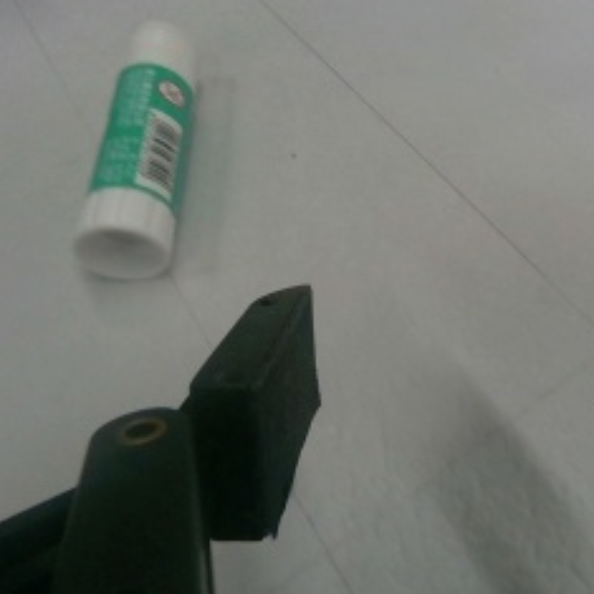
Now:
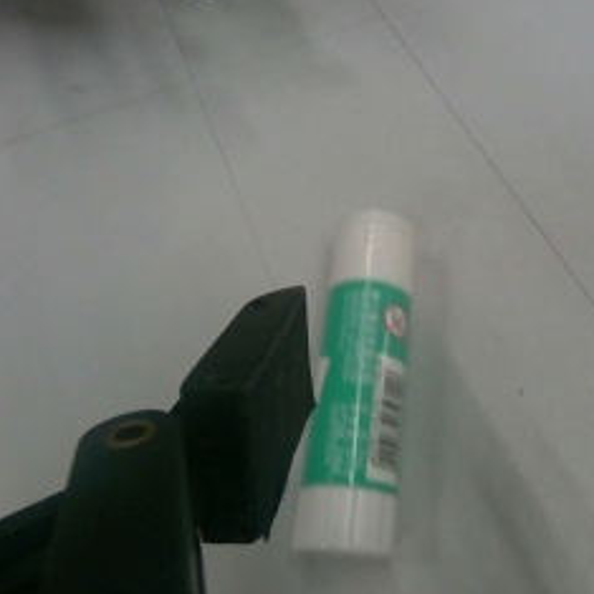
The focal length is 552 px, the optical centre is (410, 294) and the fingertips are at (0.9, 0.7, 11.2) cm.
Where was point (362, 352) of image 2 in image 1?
[135, 106]
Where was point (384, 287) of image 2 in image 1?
[161, 69]
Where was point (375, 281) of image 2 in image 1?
[152, 64]
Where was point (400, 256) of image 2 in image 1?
[179, 53]
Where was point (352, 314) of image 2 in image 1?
[129, 85]
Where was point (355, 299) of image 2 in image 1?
[132, 75]
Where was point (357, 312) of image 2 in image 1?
[133, 82]
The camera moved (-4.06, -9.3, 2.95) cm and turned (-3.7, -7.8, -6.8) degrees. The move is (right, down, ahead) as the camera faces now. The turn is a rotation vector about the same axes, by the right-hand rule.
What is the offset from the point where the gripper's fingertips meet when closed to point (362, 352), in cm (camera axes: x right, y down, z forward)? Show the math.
In image 1: (135, 106)
Lens distortion: small
With the camera's turn undone = (135, 106) rotated by (3.7, 7.8, 6.8) degrees = (243, 50)
Shift in y = 50 - 352 = -302 px
Pixels from centre = 50 - 294 = -244 px
Depth = (focal length · move down - pixels from centre · move ahead) / shift = (552 · (-9.3) - (-244) · 2.95) / (-302) = (-5133.6 - (-719.8)) / (-302) = -4413.8 / (-302) = 14.6 cm
Right of the camera = (x - centre x) · depth / focal length = (362 - 410) · 14.6 / 552 = -1.3 cm
Down from the camera = (y - centre y) · depth / focal length = (352 - 294) · 14.6 / 552 = 1.5 cm
Offset = (right, down, depth) - fingertips = (-1.3, 1.5, 14.6) - (0.9, 0.7, 11.2) = (-2.2, 0.8, 3.4) cm
Between the fingers? no
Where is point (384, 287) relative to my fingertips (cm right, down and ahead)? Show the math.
In image 1: (161, 69)
Lens distortion: small
With the camera's turn undone = (161, 69) rotated by (3.7, 7.8, 6.8) degrees = (270, 15)
Shift in y = 15 - 287 = -272 px
Pixels from centre = 15 - 294 = -279 px
Depth = (focal length · move down - pixels from centre · move ahead) / shift = (552 · (-9.3) - (-279) · 2.95) / (-272) = (-5133.6 - (-823.05)) / (-272) = -4310.55 / (-272) = 15.8 cm
Right of the camera = (x - centre x) · depth / focal length = (384 - 410) · 15.8 / 552 = -0.7 cm
Down from the camera = (y - centre y) · depth / focal length = (287 - 294) · 15.8 / 552 = -0.2 cm
Offset = (right, down, depth) - fingertips = (-0.7, -0.2, 15.8) - (0.9, 0.7, 11.2) = (-1.6, -0.9, 4.6) cm
Between the fingers? no
